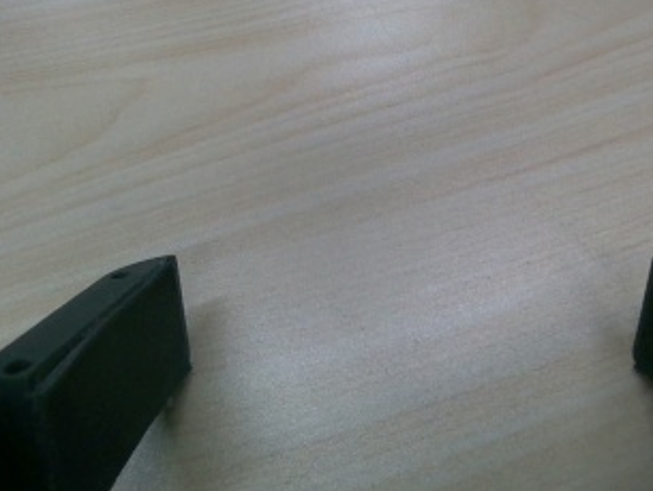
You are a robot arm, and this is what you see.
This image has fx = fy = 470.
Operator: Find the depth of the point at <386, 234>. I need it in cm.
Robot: ~13.4cm
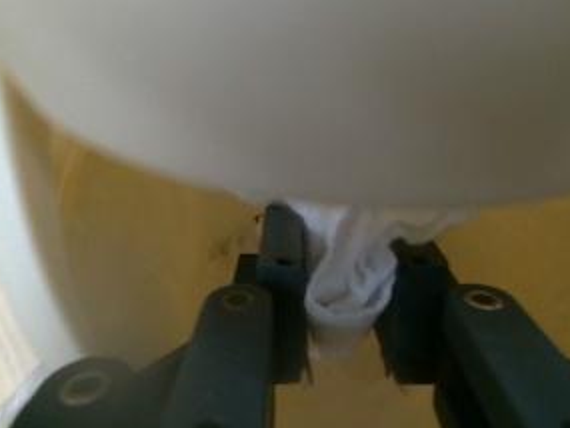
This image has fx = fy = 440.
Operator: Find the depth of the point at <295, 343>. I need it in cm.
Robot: ~8.0cm
